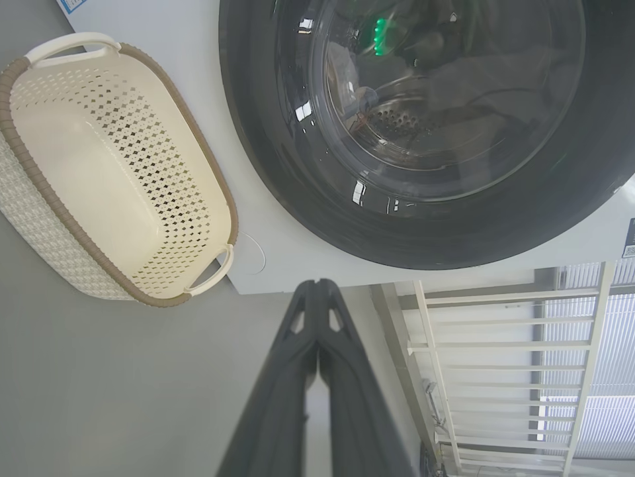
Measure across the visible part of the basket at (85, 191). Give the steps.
Real span ≈ 23.0 cm
Endpoints: (20, 234), (193, 121)
Apparent span = sqrt((193 - 20)^2 + (234 - 121)^2) = 207 px
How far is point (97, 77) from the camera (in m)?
0.356
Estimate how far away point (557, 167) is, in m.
0.349
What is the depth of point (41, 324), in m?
0.345
